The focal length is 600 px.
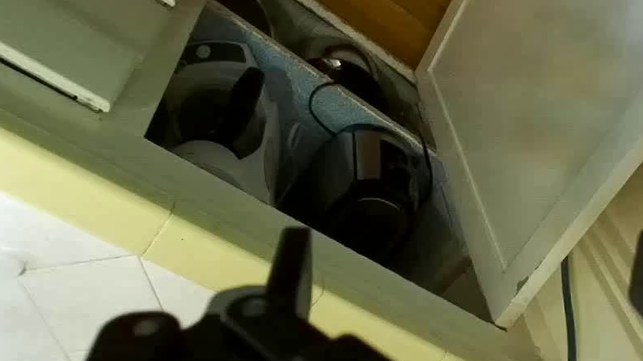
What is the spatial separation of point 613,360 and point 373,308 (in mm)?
255

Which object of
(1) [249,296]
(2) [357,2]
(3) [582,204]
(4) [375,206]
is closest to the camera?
(1) [249,296]

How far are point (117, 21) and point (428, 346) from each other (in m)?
0.42

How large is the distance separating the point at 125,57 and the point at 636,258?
18.13 inches

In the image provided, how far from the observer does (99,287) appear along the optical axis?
48.5cm

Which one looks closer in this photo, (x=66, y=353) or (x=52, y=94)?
(x=52, y=94)

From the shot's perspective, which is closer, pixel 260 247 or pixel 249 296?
pixel 249 296

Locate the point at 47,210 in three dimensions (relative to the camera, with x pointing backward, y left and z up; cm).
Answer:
(-42.9, 19.0, -2.1)

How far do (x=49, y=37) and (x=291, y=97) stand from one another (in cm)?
45.5

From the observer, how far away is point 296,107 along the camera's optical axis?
90.6cm

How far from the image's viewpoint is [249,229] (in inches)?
19.34

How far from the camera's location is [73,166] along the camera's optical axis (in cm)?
41.4

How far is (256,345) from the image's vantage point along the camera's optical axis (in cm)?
10.5

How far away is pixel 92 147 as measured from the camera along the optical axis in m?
0.44

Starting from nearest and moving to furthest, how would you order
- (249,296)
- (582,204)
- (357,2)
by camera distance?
(249,296) < (582,204) < (357,2)

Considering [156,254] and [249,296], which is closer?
[249,296]

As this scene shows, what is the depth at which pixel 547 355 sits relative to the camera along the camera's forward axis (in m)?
0.71

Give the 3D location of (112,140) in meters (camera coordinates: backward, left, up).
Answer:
(-0.459, 0.156, 0.030)

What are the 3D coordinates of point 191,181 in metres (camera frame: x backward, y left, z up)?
(-0.485, 0.104, -0.001)

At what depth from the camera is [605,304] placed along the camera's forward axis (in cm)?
62.8

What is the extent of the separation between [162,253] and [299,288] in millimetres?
347

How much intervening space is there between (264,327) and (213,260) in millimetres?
362

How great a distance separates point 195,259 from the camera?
18.20 inches
